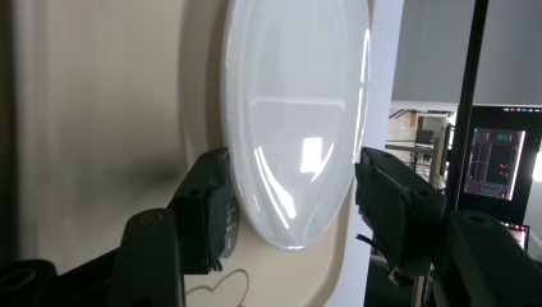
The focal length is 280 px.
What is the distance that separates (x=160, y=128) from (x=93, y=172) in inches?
1.05

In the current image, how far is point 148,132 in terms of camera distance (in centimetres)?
10.0

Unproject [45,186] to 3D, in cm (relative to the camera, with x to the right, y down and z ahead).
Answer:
(-6.4, 0.9, 7.8)

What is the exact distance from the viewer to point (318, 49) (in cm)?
18.9

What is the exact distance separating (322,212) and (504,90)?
5.206 ft

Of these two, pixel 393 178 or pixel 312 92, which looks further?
pixel 312 92

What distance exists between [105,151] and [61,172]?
0.013 m

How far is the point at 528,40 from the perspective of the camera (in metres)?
1.234

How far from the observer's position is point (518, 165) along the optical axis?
1.460 metres

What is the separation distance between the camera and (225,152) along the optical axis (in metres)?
0.101

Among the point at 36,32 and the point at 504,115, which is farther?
the point at 504,115

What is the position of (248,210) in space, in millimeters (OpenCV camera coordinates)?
(-11, 28, 138)

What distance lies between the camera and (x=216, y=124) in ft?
0.355

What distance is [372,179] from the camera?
0.090 metres

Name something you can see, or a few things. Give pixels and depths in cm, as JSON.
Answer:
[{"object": "white plate", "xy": [294, 95], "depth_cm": 17.2}, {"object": "beige tray", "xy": [96, 128], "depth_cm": 8.6}, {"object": "lit monitor", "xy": [495, 164], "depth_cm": 150.7}]

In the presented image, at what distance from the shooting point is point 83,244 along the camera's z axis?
8.0 cm

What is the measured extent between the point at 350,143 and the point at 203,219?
0.202m
